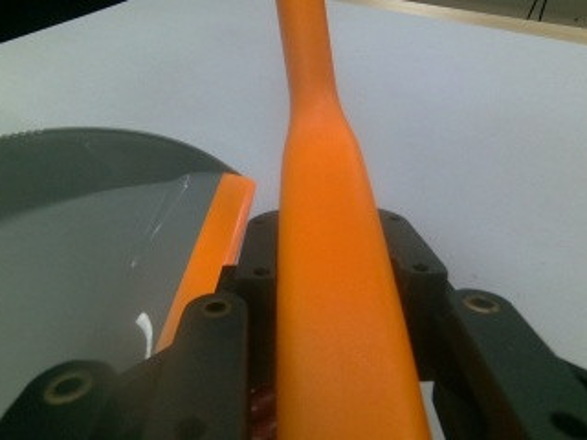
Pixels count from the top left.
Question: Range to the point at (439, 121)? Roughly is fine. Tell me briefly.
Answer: Roughly 23cm.

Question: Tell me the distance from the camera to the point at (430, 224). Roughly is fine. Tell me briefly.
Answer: Around 17cm.

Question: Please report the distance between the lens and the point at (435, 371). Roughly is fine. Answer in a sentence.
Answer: The point at (435, 371) sits about 8cm away.

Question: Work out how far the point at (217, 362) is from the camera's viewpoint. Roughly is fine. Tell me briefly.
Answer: Close to 6cm.

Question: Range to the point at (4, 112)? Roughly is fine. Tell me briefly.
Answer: Close to 27cm.

